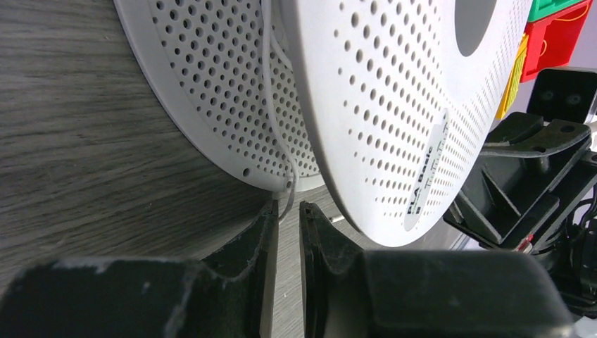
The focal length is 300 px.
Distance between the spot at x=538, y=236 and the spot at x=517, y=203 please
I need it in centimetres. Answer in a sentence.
Measured point to point, the spot at x=538, y=236 and the spot at x=517, y=203 are 2.6cm apart.

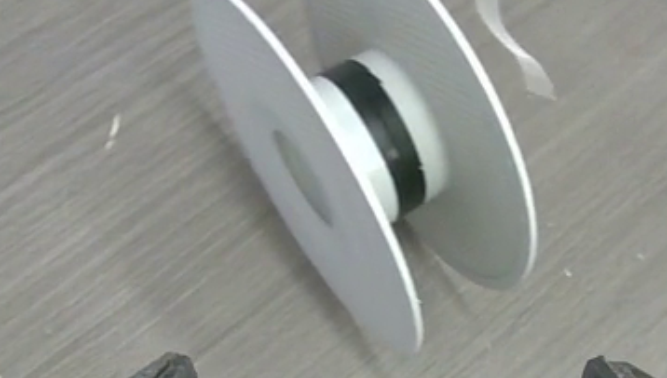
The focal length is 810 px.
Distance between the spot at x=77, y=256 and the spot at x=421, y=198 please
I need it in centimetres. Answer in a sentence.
Measured point to point, the spot at x=77, y=256 and the spot at x=421, y=198 are 21.7cm apart.

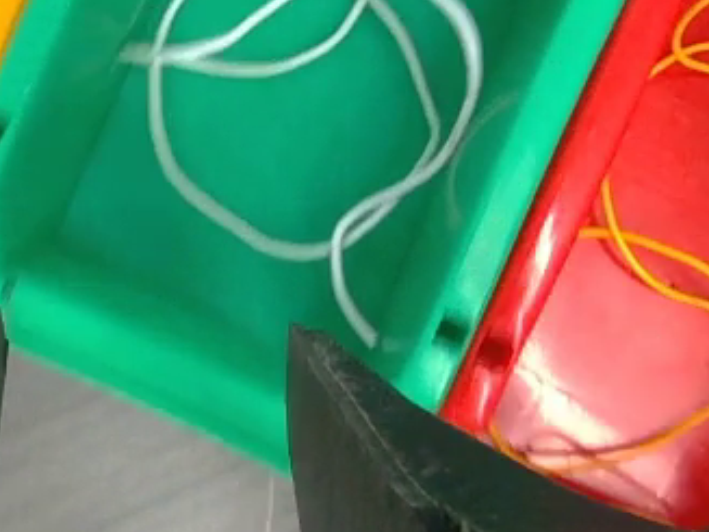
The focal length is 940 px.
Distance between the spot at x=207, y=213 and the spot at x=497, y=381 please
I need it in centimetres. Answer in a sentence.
Measured point to point, the spot at x=207, y=213 and the spot at x=497, y=381 are 10.9cm apart.

